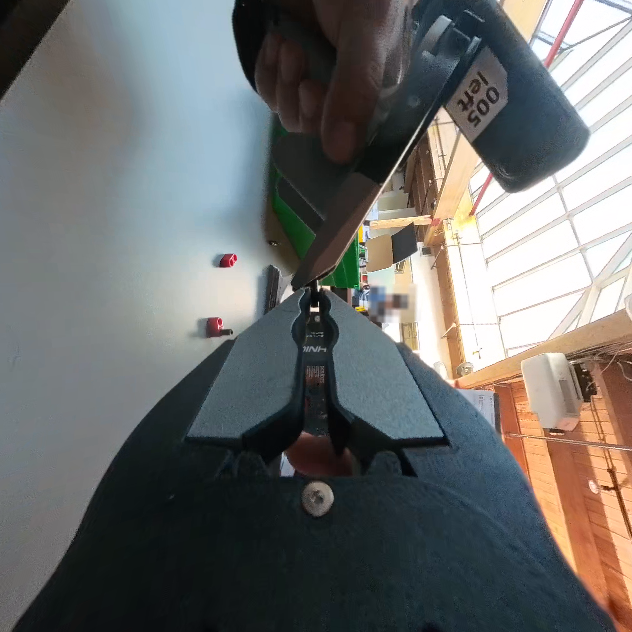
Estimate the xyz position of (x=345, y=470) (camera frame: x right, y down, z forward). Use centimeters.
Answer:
(1.2, 6.1, 10.5)

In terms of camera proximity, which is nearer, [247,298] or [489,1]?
[489,1]

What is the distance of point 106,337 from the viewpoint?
11.8 centimetres

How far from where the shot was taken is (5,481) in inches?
3.32

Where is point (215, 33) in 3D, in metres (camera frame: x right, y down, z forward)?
(-0.081, -0.227, 0.213)

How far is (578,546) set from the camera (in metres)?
3.16

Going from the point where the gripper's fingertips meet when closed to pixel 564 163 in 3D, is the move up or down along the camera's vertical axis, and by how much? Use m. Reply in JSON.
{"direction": "up", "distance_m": 0.071}

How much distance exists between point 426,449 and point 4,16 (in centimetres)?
18.4

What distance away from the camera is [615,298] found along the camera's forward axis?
4.47 metres

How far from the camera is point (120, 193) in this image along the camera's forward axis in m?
0.13

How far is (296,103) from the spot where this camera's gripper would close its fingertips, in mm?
112

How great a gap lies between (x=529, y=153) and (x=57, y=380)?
0.26m

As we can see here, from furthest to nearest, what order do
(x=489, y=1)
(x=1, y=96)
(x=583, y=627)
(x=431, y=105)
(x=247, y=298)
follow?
1. (x=247, y=298)
2. (x=489, y=1)
3. (x=431, y=105)
4. (x=1, y=96)
5. (x=583, y=627)

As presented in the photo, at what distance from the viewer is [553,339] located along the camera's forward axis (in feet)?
9.84

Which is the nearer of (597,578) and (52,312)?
(52,312)

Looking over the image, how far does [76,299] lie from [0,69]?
0.08m

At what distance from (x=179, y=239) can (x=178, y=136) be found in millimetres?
66

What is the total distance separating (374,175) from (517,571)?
132 mm

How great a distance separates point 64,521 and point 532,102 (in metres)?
0.29

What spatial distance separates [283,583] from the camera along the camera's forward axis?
4.0 centimetres

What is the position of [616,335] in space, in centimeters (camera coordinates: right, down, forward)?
(252.8, 16.8, 223.2)

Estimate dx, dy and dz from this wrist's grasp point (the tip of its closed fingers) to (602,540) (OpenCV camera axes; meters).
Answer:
(3.246, 2.555, 2.851)

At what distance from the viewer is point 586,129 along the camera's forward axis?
142 millimetres

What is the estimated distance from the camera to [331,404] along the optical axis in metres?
0.07

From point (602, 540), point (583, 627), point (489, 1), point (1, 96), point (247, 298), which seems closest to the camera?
point (583, 627)

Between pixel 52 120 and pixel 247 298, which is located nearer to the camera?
pixel 52 120

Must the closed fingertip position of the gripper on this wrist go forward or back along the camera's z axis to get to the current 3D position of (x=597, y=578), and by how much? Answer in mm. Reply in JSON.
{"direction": "forward", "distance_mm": 2872}
